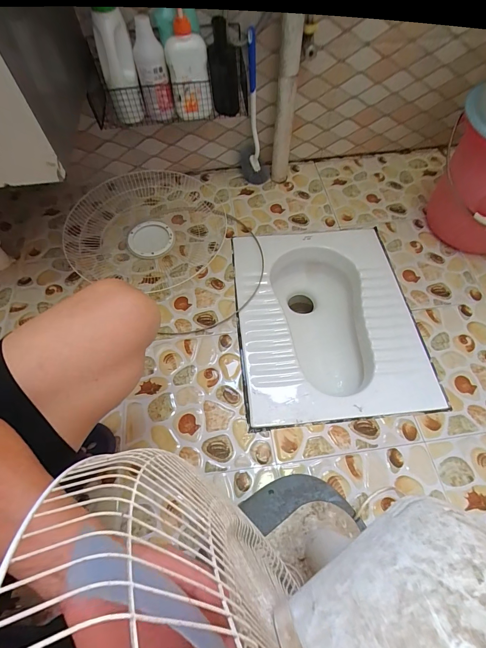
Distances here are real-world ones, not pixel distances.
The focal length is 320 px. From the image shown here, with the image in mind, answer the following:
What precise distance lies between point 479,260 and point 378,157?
1.515 feet

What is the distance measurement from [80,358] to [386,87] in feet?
3.426

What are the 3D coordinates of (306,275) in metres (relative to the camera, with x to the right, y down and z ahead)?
(0.188, -0.142, 0.950)

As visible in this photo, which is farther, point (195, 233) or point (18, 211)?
point (18, 211)

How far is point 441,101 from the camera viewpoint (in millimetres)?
958

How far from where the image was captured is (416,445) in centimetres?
63.4

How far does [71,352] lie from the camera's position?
0.377m

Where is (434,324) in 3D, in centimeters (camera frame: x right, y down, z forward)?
(45.7, 0.1, 76.9)

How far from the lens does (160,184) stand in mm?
1032

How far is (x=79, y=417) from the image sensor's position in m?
0.391

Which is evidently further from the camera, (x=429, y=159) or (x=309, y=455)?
(x=429, y=159)

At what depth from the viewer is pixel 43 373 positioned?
1.206 feet

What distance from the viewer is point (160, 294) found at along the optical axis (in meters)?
0.820

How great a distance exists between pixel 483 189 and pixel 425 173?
0.345 meters

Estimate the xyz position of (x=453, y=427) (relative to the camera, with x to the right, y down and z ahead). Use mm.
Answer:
(424, 209, 648)

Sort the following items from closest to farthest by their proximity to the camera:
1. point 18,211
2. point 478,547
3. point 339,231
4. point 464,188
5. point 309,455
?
point 478,547
point 309,455
point 464,188
point 339,231
point 18,211

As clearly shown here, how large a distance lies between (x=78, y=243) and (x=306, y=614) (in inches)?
36.60

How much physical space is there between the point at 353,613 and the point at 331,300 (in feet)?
2.639

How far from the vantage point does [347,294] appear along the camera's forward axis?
883 millimetres

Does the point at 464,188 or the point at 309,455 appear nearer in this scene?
the point at 309,455

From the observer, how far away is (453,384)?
693 millimetres

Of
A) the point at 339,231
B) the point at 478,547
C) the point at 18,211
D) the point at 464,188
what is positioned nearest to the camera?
the point at 478,547

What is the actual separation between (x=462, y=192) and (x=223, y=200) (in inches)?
24.16
